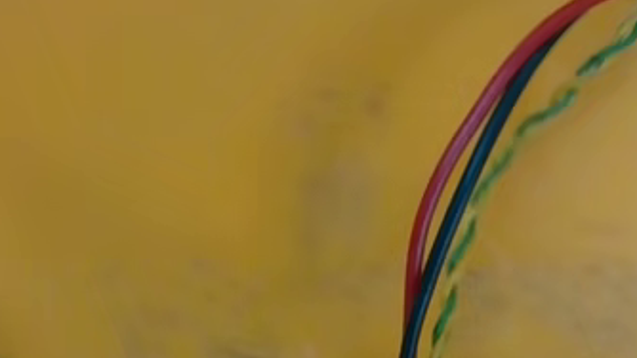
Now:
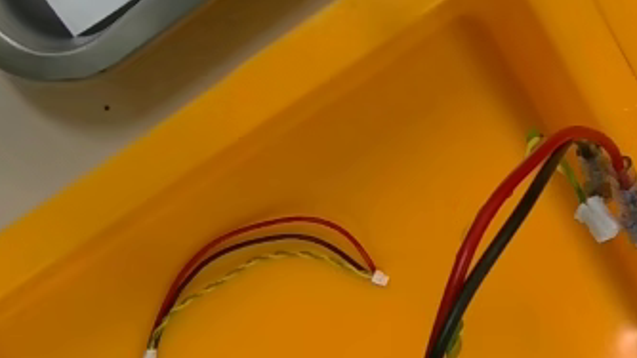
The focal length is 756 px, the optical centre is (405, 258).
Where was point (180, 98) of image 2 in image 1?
out of view
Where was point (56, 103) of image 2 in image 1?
out of view
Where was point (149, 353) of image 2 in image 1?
out of view
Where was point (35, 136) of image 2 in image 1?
out of view
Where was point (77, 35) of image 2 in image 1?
out of view
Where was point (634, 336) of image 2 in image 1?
out of view
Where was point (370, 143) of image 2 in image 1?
out of view
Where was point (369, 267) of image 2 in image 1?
out of view
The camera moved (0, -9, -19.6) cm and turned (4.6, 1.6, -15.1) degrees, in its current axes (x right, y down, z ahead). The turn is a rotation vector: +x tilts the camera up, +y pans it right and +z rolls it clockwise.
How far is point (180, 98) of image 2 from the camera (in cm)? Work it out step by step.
In image 1: out of view, so can't triangulate
Depth ≈ 27.3 cm
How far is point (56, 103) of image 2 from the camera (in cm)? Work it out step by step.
In image 1: out of view, so can't triangulate
Depth ≈ 27.2 cm
